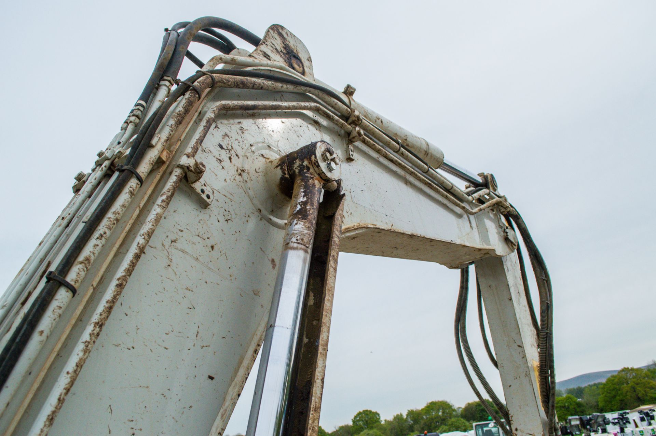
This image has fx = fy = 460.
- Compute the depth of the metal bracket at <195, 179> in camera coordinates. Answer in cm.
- About 113.1 centimetres.
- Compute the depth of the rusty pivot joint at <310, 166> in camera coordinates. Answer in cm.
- About 128.6 centimetres.
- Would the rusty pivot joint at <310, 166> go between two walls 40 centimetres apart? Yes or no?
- Yes
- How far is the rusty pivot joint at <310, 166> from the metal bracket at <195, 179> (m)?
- Somewhere around 0.322 metres.
